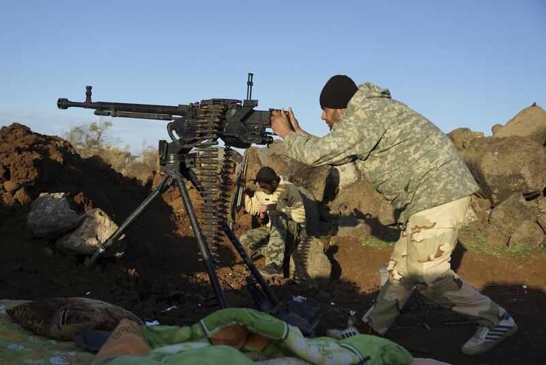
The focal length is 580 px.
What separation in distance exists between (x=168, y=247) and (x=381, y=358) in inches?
193

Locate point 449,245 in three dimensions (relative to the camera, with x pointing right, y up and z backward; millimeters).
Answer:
(1335, -473, -4355)

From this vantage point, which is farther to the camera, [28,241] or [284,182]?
[284,182]

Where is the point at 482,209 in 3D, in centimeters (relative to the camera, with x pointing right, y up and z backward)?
(389, -50, -1070)

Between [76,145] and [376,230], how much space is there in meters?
8.78

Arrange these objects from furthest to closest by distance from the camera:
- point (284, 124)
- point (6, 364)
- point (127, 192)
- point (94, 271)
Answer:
point (127, 192)
point (94, 271)
point (284, 124)
point (6, 364)

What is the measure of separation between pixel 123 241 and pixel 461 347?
3386 millimetres

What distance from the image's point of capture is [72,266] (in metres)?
5.59

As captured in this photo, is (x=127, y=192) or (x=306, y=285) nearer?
(x=306, y=285)

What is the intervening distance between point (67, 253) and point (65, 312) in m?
2.41

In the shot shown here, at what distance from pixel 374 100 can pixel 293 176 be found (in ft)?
19.8

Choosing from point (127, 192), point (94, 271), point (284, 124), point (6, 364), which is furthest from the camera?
point (127, 192)

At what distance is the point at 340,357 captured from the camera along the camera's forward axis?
2928mm

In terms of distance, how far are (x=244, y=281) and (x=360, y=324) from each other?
186 centimetres

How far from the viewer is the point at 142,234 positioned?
747 cm

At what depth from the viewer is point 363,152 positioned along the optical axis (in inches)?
169

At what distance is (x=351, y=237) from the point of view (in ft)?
29.5

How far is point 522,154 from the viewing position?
10.4 m

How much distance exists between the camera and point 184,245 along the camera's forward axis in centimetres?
788

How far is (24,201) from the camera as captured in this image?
596 centimetres

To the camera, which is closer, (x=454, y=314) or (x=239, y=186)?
(x=454, y=314)

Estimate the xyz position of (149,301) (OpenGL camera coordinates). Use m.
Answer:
(-1.11, -1.08, -5.21)

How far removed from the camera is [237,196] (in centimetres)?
695
